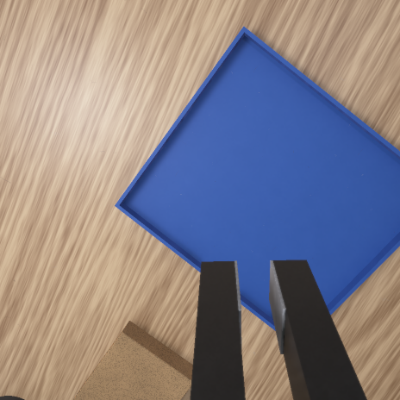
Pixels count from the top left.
For the fingers to point right at the box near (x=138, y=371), the wrist-cam view says move down.
Taken left-right from the claw, the box is located 10 cm left.
The axial distance from the jaws to the box is 19 cm.
